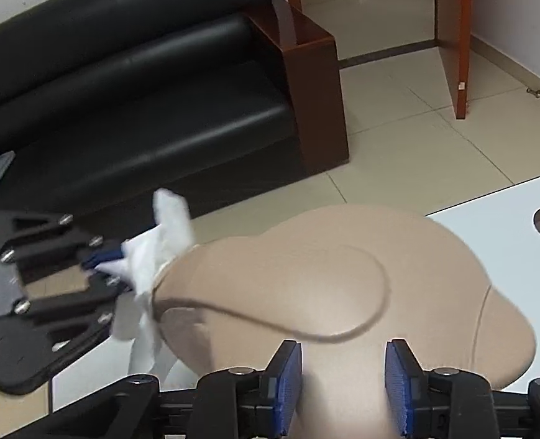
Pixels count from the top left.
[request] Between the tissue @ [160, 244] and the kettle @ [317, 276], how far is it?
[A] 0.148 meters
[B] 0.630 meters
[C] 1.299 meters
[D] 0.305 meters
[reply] [A] 0.148 meters
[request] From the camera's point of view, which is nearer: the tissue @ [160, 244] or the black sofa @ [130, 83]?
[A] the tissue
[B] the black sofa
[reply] [A] the tissue
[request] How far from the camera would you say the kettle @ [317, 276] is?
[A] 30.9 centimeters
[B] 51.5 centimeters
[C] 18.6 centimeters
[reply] [C] 18.6 centimeters
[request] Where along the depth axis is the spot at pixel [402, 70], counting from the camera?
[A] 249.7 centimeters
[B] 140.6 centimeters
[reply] [A] 249.7 centimeters
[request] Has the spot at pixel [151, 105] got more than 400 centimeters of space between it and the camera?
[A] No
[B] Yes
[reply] [A] No
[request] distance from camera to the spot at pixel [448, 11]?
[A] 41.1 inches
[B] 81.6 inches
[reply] [B] 81.6 inches
